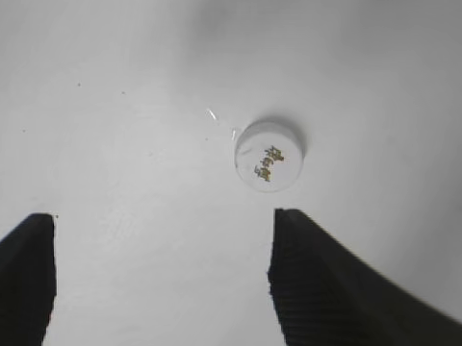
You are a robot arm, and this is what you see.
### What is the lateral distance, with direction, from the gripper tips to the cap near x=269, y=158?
47mm right

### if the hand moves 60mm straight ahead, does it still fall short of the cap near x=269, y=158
Yes

